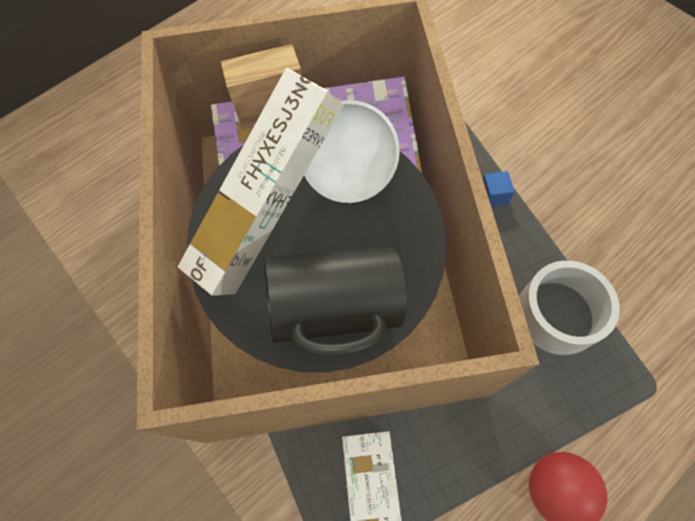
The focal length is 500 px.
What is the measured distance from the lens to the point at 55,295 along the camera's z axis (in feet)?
4.310

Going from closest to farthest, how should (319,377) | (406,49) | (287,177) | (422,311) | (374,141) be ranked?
(287,177), (422,311), (374,141), (319,377), (406,49)

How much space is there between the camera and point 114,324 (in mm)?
574

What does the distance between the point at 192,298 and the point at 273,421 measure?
0.157 meters

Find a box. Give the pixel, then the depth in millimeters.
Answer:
[260, 183], 407 millimeters

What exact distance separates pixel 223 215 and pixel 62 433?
41.14 inches

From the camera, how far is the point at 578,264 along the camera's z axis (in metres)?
0.532

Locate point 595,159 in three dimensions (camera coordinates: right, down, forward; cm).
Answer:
(31.8, -13.0, 63.9)

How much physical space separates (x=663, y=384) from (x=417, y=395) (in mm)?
291

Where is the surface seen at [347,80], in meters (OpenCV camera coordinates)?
(-0.001, -0.222, 0.614)

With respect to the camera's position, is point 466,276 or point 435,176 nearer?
point 466,276

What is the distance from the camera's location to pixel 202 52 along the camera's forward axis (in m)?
0.543

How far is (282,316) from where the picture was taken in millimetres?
392

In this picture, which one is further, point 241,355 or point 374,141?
point 241,355

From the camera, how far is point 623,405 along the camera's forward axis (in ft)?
1.705

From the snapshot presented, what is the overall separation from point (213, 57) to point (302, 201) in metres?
0.200

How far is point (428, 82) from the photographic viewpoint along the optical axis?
52.5 centimetres

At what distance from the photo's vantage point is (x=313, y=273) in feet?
1.315

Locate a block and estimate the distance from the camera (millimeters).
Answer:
(256, 80), 508 millimeters
